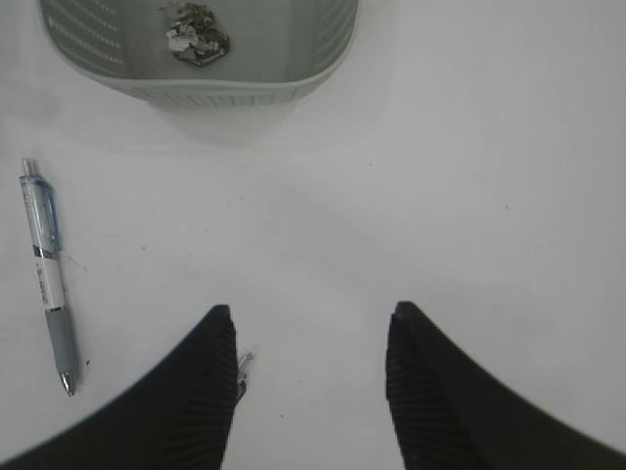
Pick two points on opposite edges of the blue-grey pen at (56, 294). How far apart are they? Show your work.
True size ≈ 14.8 cm
Endpoints: (31, 159), (75, 390)
Size in the image = √((75 - 31)² + (390 - 159)²) = 235 px
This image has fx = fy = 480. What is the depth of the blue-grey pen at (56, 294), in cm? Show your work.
Distance = focal length · true size / size in the image = 480 · 14.8 / 235 = 30.2 cm
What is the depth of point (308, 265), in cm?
32.3
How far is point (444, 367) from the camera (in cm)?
8.6
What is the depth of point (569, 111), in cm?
34.2
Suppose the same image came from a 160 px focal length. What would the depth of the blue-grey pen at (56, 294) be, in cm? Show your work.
Distance = focal length · true size / size in the image = 160 · 14.8 / 235 = 10.1 cm
